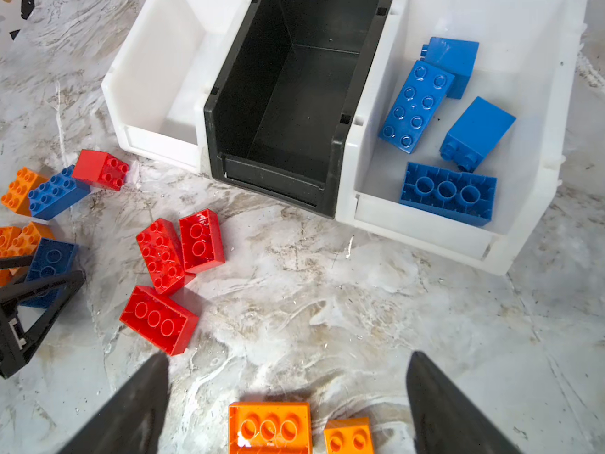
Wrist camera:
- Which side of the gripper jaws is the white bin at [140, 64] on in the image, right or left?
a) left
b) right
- a
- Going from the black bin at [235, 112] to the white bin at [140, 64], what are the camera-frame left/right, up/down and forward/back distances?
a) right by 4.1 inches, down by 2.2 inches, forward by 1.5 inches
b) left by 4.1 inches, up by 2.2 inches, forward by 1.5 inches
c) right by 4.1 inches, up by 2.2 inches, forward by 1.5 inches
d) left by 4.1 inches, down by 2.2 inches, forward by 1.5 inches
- b
